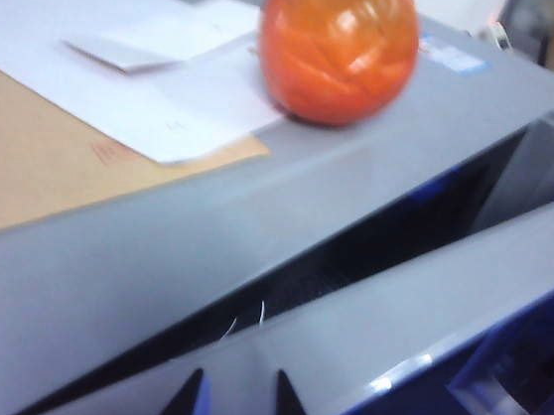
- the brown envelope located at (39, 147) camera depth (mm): 174
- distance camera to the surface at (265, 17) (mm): 199
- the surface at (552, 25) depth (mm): 1006
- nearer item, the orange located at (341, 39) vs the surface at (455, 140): orange located at (341, 39)
